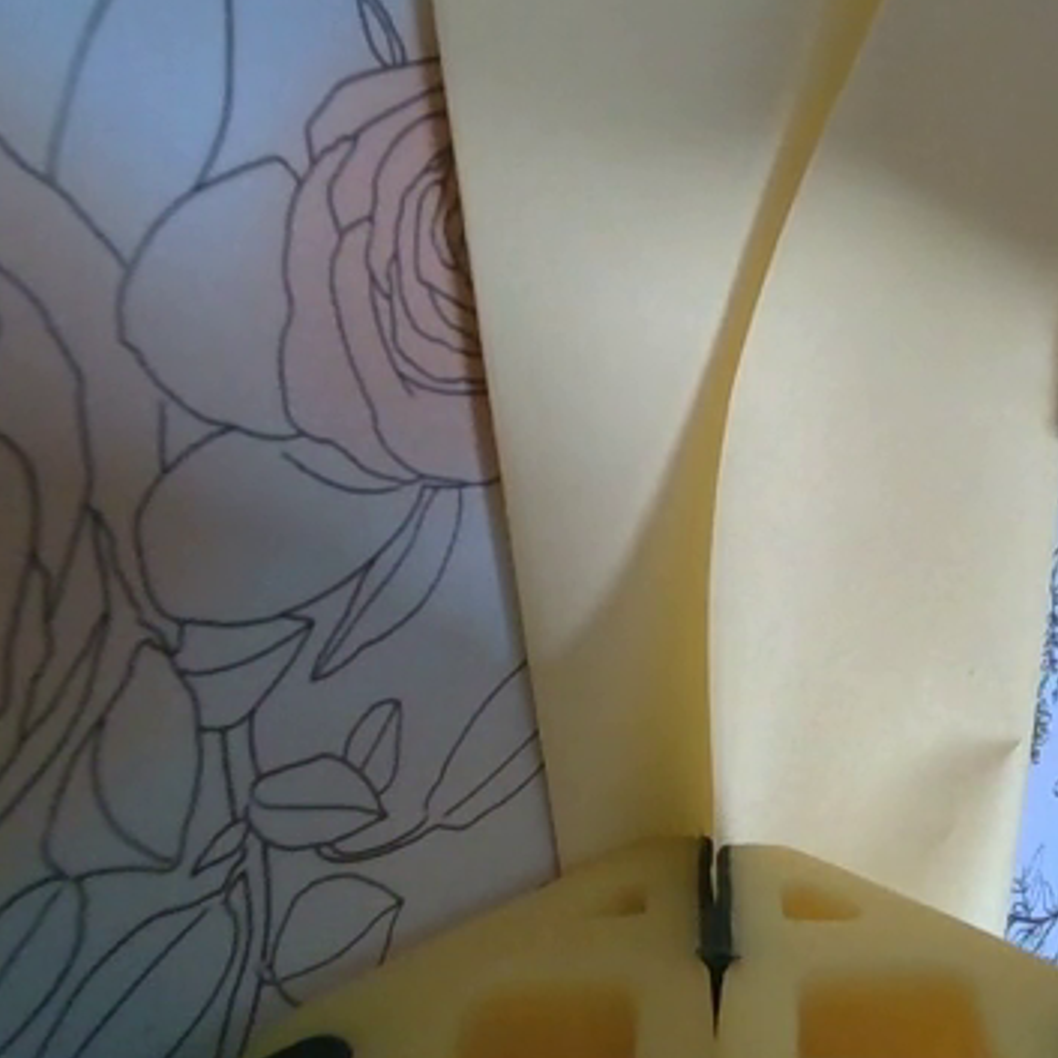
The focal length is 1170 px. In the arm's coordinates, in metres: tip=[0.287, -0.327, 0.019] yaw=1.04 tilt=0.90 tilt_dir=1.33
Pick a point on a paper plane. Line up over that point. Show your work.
Paper plane: pixel (891, 352)
Spot straight below the gripper: (669, 882)
Gap right in the picture ≈ 0.022 m
Gap up in the picture ≈ 0.042 m
Picture right, in the arm's axes = (cos(yaw), sin(yaw)) = (cos(1.04), sin(1.04)) = (0.506, 0.862)
Picture up, in the arm's axes = (-sin(yaw), cos(yaw)) = (-0.862, 0.506)
Move = gap right * picture right + gap up * picture up = 0.022 * (0.506, 0.862) + 0.042 * (-0.862, 0.506) = (-0.025, 0.040) m
Target = tip + move = (0.287, -0.327) + (-0.025, 0.040) = (0.262, -0.287) m
Distance to move = sqrt((-0.025)^2 + 0.040^2) = 0.047 m
Lined up before moving (within 0.02 m)? 0.047 >= 0.02, so no
